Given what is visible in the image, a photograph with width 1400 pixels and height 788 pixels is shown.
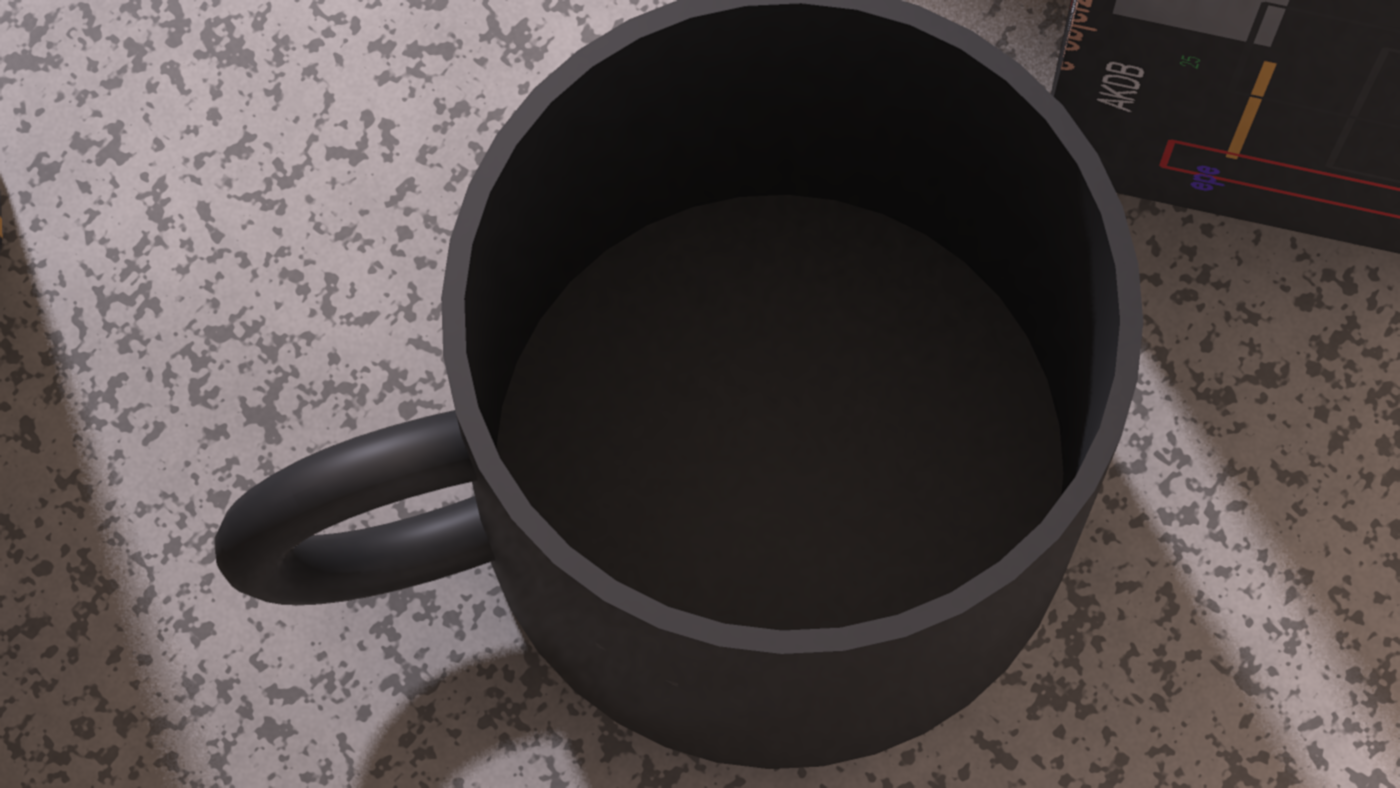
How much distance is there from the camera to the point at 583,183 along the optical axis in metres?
0.54

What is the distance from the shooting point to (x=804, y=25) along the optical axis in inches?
20.01

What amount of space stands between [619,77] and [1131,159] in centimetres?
9.4

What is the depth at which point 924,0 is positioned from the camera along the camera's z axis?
59.0 cm

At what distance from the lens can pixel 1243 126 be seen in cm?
54.2

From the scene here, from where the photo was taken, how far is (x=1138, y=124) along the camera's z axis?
55.0 cm

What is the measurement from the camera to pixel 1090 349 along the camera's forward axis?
523mm

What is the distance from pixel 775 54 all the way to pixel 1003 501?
0.09m

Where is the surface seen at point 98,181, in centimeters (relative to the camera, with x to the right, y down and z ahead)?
(-9.3, -3.3, 58.1)

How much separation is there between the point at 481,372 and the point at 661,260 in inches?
2.20

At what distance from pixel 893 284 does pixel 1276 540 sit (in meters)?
0.07

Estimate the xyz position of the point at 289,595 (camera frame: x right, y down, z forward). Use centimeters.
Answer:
(-5.7, 2.8, 52.7)

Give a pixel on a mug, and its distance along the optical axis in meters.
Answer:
[755,381], 0.568 meters

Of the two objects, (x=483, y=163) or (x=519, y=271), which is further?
(x=519, y=271)

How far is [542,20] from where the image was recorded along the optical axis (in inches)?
23.17

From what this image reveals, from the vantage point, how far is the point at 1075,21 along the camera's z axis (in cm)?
51.8

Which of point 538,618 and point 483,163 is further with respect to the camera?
point 538,618

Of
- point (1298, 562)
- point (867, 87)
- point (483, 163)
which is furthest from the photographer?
point (1298, 562)
